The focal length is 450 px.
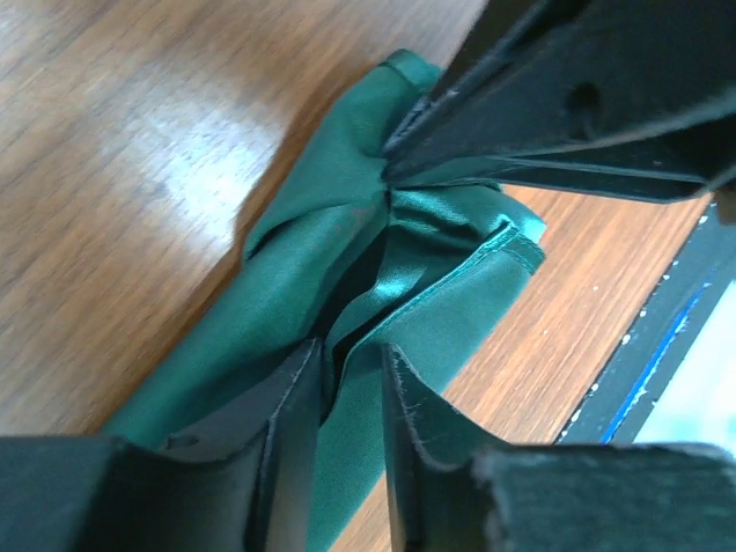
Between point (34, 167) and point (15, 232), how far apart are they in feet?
0.05

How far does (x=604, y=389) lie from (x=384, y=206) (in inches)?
10.13

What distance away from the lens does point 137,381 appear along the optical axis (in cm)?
12.5

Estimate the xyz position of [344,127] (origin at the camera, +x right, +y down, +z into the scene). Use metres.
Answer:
(-0.007, -0.042, 0.128)

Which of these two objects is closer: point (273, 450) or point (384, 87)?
point (273, 450)

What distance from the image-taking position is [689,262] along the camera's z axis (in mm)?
339

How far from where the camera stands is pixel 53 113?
0.324ft

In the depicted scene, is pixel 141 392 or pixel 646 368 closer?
pixel 141 392

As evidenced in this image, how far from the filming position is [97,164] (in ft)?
0.35

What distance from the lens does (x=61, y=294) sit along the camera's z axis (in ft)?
0.36

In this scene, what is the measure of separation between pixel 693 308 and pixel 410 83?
0.36 metres

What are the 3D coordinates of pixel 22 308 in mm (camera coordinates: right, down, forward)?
(-81, 8, 105)

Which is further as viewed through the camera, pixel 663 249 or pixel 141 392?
pixel 663 249

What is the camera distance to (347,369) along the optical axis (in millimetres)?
149

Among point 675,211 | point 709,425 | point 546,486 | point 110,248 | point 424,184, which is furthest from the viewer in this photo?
point 709,425

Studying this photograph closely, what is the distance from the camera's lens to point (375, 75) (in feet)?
0.43

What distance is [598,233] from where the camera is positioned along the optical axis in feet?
0.82

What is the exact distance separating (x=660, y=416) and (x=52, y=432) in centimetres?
44.9

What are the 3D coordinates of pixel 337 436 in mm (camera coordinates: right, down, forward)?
(-10, 55, 154)

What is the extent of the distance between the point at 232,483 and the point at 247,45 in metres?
0.11

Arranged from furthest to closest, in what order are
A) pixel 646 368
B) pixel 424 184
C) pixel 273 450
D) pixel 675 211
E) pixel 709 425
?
pixel 709 425
pixel 646 368
pixel 675 211
pixel 424 184
pixel 273 450

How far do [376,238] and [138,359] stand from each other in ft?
0.26

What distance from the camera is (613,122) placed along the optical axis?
0.06m
